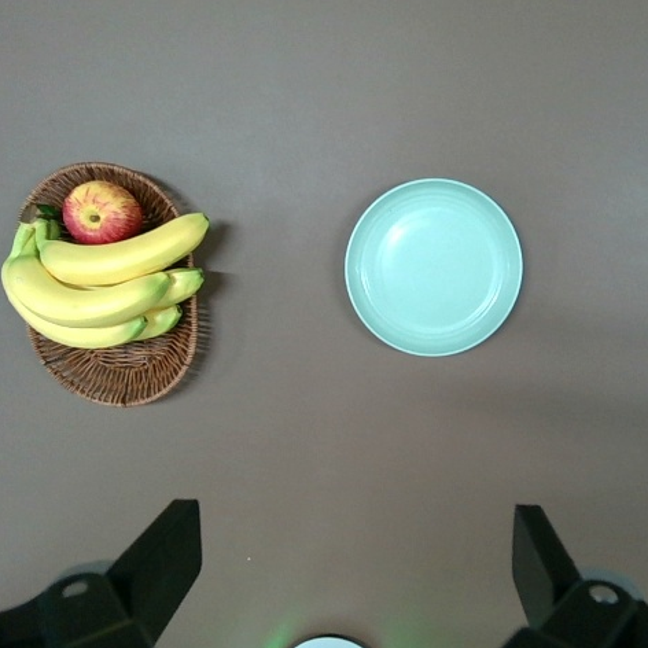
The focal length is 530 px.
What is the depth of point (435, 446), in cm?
66.2
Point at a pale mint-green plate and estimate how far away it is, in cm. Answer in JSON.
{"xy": [434, 251], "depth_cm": 61.4}
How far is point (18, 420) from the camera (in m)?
0.675
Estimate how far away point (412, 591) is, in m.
0.702
